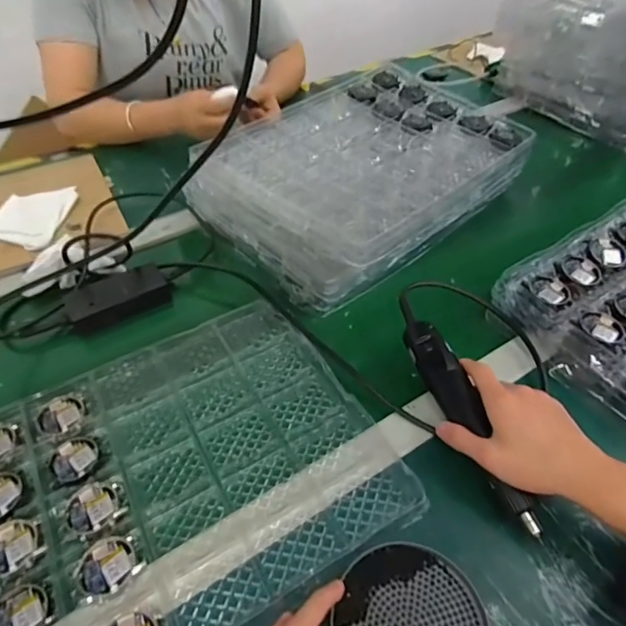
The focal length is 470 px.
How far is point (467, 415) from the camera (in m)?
0.434
